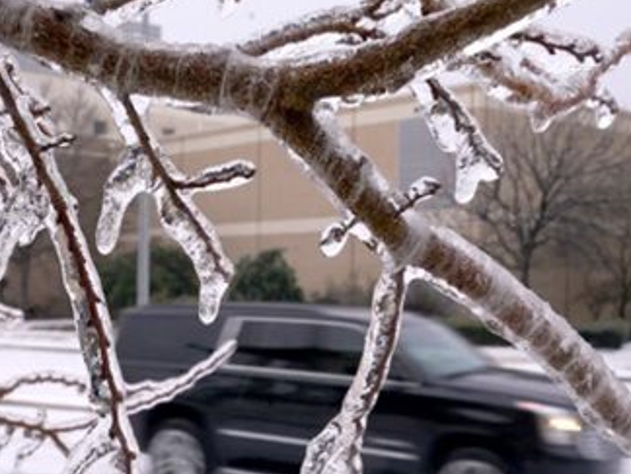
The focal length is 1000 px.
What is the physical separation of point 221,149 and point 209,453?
13.9 meters

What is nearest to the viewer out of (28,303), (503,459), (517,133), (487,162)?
(487,162)

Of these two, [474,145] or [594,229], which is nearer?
[474,145]

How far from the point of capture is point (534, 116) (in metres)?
1.69

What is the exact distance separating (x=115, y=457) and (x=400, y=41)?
0.69 meters

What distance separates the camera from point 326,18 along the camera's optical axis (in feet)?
4.37

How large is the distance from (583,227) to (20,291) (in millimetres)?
20667

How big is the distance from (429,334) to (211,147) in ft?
50.5

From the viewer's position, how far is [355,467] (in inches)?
51.9

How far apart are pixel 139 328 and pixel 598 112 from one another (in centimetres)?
741

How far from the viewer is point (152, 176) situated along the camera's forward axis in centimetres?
125

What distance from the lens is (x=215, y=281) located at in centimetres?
134

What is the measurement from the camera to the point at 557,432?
7309mm

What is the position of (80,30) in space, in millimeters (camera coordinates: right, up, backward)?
(-248, 218, -1059)

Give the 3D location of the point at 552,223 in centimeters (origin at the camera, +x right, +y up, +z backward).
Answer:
(635, 35, -2732)

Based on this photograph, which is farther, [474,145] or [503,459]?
[503,459]

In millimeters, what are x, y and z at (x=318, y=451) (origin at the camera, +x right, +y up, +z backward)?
(4, -290, -1347)

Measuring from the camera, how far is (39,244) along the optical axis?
30.2m

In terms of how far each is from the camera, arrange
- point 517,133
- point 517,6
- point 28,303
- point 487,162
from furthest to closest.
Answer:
1. point 28,303
2. point 517,133
3. point 487,162
4. point 517,6

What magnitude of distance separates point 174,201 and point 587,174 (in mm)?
27640

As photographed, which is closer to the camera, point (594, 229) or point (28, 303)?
point (594, 229)

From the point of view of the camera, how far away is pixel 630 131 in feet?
101

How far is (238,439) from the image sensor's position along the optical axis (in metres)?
8.20
